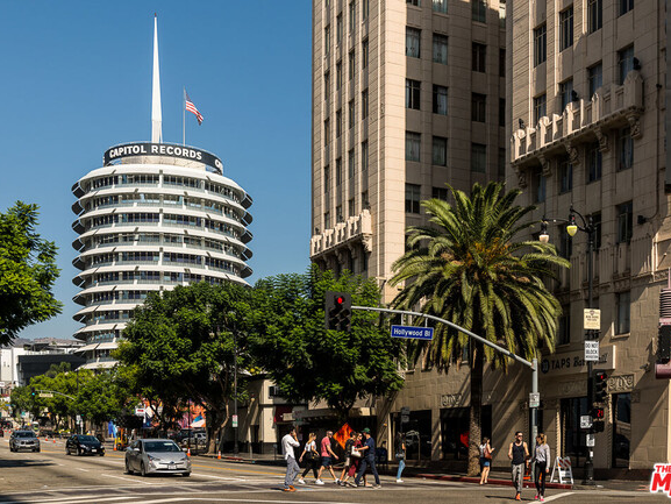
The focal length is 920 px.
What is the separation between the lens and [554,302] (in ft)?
141

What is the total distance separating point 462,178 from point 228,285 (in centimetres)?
2204

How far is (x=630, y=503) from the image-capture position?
25.4m

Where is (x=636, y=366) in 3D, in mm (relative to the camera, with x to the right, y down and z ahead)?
(13079, 4949, 39936)

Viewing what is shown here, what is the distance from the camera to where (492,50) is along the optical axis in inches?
2661

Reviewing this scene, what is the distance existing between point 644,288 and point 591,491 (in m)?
11.1

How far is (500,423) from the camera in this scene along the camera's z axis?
4928cm

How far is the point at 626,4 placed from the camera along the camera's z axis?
141 feet

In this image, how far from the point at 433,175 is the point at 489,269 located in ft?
77.7

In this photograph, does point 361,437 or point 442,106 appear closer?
point 361,437

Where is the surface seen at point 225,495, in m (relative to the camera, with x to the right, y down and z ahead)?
(-3.37, 7.41, 27.96)

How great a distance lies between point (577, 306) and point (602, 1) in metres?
14.9

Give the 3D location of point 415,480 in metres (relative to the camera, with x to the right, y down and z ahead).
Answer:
(3.67, 10.42, 41.96)

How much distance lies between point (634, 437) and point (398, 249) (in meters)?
26.2

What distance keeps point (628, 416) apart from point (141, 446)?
21189mm

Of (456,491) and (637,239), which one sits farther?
(637,239)

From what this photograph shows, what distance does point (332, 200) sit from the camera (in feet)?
236

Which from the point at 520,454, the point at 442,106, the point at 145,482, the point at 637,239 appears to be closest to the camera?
the point at 520,454

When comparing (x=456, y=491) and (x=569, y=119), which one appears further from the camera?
(x=569, y=119)

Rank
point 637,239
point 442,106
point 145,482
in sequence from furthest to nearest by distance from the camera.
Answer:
1. point 442,106
2. point 637,239
3. point 145,482

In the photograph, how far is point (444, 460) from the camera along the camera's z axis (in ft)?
177

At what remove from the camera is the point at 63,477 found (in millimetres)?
38609

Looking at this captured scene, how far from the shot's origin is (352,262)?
67.9 meters
